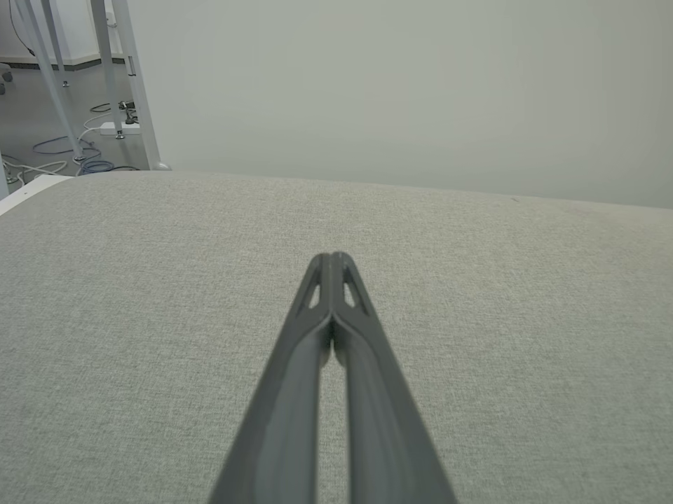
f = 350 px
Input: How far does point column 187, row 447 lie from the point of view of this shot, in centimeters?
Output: I'd say 18.5 cm.
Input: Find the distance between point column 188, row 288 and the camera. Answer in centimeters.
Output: I'd say 27.1 cm.
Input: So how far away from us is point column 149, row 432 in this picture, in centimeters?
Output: Point column 149, row 432 sits about 18.8 cm away.
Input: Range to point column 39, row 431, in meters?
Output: Around 0.181 m.
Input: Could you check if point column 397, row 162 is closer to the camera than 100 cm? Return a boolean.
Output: true
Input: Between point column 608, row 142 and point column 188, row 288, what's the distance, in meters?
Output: Somewhere around 0.749 m.
